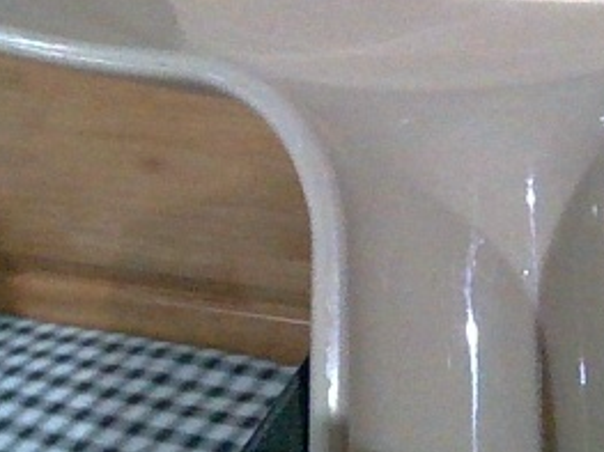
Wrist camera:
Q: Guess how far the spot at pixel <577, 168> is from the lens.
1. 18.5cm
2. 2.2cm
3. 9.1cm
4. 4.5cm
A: 3. 9.1cm
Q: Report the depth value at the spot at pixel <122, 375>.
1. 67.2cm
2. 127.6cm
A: 1. 67.2cm
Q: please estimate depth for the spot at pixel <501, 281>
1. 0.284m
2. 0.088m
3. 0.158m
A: 2. 0.088m
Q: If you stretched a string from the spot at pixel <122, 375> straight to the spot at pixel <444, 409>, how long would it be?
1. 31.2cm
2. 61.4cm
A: 2. 61.4cm
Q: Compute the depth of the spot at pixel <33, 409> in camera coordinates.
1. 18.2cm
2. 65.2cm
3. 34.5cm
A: 2. 65.2cm
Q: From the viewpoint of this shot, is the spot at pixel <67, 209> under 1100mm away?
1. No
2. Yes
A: 2. Yes
